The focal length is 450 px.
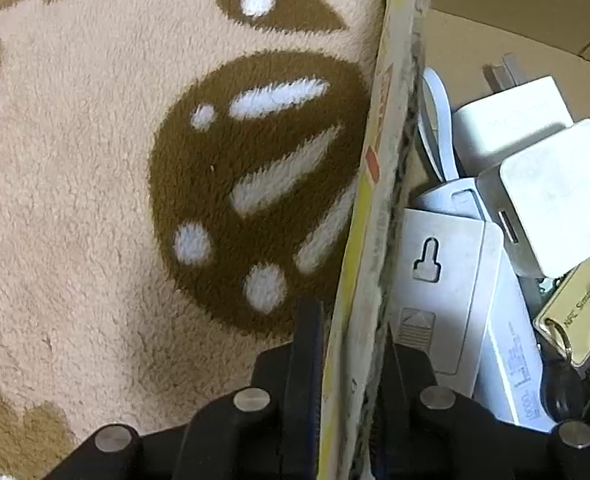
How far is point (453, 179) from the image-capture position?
0.547ft

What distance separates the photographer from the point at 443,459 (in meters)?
0.069

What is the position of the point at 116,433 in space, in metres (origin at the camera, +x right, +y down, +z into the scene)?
(-0.035, 0.037, 0.076)

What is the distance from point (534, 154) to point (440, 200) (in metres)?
0.040

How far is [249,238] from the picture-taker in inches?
7.10

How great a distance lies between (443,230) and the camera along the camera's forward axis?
0.147m

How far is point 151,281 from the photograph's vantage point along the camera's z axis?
0.581 feet

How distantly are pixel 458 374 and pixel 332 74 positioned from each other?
0.451ft

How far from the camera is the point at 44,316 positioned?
17.4cm

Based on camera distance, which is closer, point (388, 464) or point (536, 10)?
point (388, 464)

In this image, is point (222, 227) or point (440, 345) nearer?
point (440, 345)

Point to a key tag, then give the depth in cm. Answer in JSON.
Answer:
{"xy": [589, 304], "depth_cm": 14.9}

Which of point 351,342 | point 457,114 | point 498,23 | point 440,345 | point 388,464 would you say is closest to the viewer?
point 388,464

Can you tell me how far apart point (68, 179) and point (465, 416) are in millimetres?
183

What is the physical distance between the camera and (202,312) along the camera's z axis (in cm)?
17.5

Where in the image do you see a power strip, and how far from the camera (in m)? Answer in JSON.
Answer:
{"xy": [447, 297], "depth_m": 0.145}

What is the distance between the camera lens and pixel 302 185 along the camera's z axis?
0.604ft

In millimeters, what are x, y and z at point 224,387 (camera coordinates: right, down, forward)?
(-28, 58, 171)

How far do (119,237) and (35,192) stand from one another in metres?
0.051
